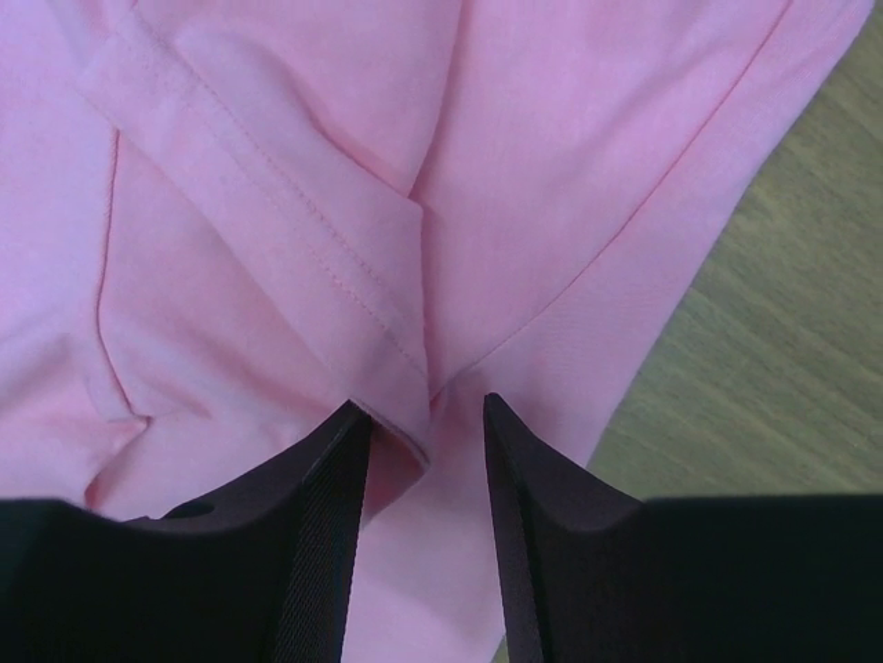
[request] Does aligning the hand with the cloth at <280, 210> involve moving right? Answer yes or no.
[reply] no
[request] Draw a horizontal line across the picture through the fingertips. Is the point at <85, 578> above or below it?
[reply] below
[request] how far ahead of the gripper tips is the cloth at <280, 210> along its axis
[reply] about 2.7 centimetres
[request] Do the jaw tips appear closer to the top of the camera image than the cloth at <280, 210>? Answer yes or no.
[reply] no
